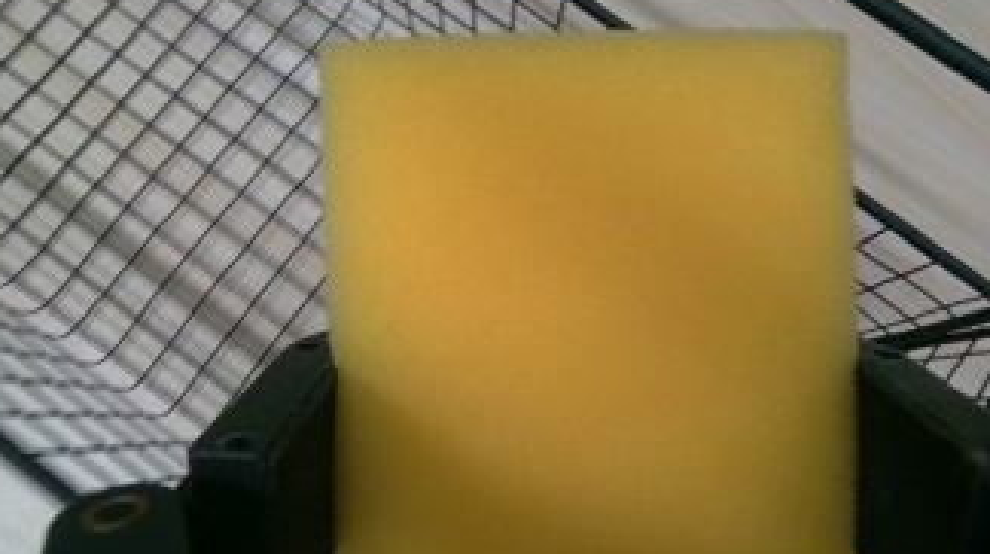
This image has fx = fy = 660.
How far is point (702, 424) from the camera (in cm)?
8.1
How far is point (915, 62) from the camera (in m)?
0.231
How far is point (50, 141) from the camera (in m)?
0.214
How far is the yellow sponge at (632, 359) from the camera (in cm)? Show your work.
True size ≈ 6.5 cm
Edge pixels: (339, 368), (850, 353)
Size in pixels = √((850 - 339)² + (368 - 353)²) = 511 px
Depth = focal length · true size / size in pixels = 660 · 6.5 / 511 = 8.4 cm
